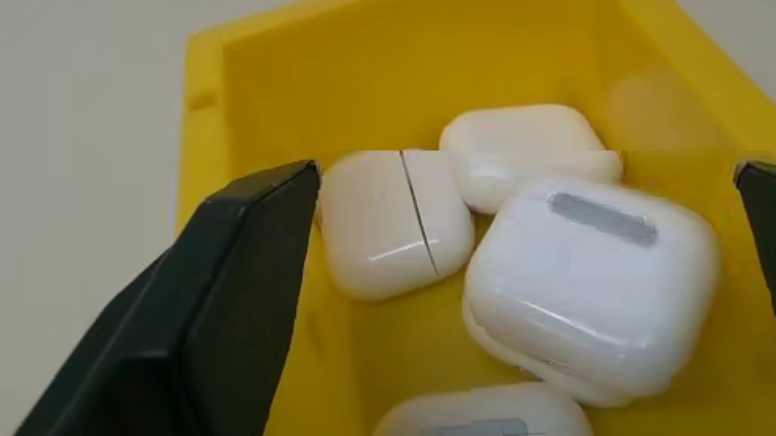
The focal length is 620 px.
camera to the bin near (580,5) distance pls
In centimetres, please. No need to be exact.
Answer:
Approximately 17 cm.
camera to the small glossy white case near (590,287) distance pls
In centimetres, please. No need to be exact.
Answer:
Approximately 13 cm.
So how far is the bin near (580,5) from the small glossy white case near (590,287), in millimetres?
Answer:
roughly 82 mm
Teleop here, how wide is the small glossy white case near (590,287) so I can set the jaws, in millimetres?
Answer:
Around 51 mm, I'd say.
